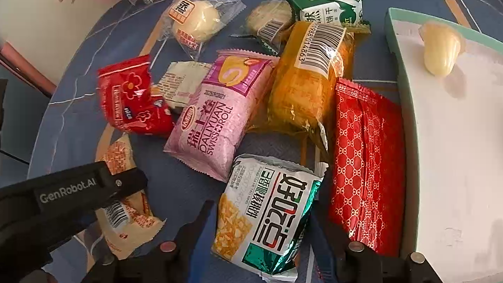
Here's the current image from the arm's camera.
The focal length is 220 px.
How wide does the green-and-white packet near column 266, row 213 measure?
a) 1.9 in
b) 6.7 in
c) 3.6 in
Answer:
a
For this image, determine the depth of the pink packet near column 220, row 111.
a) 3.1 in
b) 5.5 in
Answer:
b
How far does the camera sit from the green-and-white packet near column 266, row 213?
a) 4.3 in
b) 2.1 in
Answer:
a
